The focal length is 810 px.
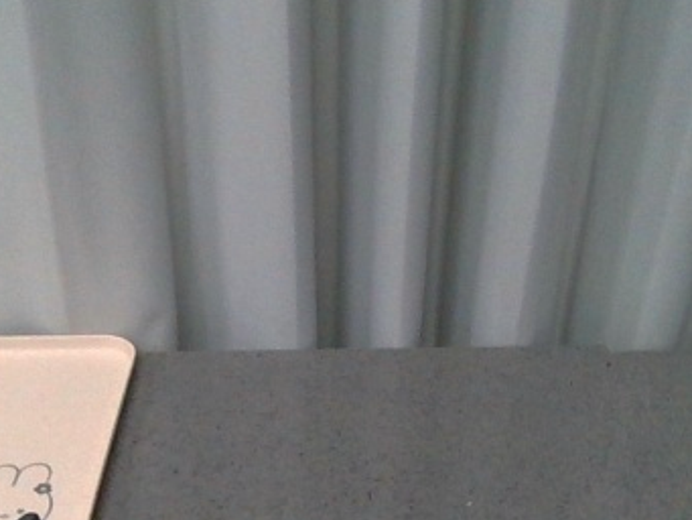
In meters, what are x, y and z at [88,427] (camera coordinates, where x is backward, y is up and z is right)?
(-0.590, -0.126, -0.195)

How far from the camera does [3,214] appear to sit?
635mm

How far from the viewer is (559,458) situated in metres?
0.57

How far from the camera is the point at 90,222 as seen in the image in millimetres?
642

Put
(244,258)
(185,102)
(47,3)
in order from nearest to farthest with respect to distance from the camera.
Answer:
(47,3)
(185,102)
(244,258)

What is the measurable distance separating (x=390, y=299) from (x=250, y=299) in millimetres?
122

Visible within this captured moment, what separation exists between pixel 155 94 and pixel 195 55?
1.70 inches

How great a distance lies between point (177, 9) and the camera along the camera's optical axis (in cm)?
60.2

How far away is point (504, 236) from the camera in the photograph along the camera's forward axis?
697 millimetres

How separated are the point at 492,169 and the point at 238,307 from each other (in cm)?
24.2

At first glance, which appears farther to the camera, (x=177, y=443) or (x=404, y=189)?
(x=404, y=189)

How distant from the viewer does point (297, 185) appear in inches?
25.68

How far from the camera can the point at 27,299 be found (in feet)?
2.21

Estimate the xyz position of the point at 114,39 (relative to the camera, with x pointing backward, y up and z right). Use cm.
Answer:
(-59.3, 15.8, -16.7)

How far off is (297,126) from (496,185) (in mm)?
173

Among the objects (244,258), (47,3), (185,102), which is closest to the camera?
(47,3)

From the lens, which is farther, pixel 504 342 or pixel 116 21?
pixel 504 342

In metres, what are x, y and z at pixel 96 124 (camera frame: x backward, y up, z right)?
(-0.612, 0.101, -0.188)

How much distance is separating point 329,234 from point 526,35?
21.7 centimetres

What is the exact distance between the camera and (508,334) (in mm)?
730

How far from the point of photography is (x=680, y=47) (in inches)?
25.41

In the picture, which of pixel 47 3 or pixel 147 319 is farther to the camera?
pixel 147 319

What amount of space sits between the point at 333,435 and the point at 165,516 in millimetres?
145
